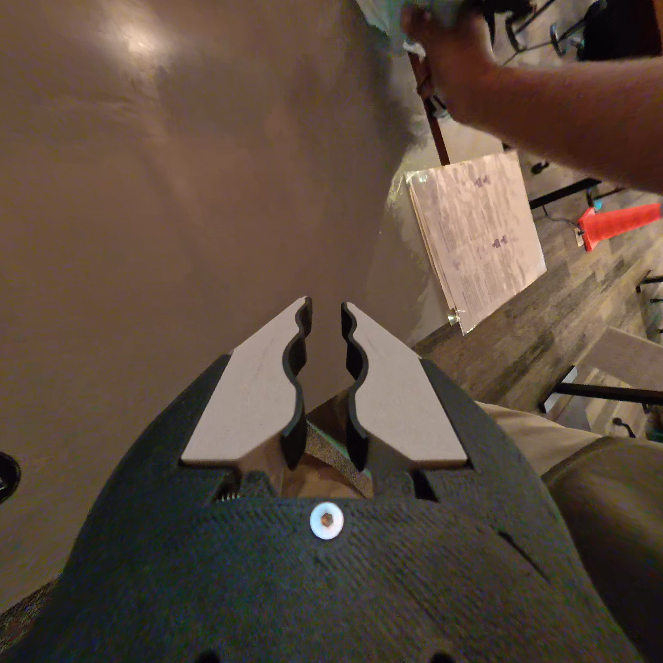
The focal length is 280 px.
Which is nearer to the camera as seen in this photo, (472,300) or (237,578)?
(237,578)

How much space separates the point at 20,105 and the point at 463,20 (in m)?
0.38

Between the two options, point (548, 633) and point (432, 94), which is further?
point (432, 94)

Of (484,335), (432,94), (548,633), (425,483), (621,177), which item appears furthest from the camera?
(484,335)

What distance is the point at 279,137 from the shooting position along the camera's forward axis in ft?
0.88

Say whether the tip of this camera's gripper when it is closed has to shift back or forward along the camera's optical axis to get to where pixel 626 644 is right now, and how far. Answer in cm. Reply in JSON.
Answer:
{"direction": "back", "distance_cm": 11.1}

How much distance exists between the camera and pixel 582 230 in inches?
90.96

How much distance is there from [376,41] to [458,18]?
4.06 inches

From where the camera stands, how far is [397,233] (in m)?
0.34

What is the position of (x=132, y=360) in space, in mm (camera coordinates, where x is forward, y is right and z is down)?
(203, -145, 21)

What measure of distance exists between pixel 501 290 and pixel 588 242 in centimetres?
273.2

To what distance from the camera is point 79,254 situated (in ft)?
0.63

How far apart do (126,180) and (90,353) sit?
12.8cm

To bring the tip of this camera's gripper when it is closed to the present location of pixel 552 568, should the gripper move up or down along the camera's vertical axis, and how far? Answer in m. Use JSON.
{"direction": "down", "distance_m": 0.055}

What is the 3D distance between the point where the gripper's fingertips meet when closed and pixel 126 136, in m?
0.21

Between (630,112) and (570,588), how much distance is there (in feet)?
1.02

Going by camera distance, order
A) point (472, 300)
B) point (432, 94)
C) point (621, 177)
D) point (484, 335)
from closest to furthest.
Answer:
point (621, 177)
point (432, 94)
point (472, 300)
point (484, 335)

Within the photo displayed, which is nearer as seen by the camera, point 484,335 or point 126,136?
point 126,136

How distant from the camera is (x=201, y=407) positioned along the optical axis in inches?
3.02

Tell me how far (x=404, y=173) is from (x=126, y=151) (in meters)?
0.29

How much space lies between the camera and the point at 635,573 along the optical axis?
0.592ft

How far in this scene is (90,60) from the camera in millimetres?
199

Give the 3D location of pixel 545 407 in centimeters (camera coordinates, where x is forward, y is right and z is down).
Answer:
(180.9, 139.3, 49.3)

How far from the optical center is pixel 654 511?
0.20m

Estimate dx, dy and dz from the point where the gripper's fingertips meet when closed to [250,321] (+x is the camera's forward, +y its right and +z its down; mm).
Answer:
(94, -72, 5)

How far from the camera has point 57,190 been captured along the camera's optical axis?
0.612 feet

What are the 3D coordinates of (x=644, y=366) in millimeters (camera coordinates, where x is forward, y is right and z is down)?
(1733, 1948, 218)
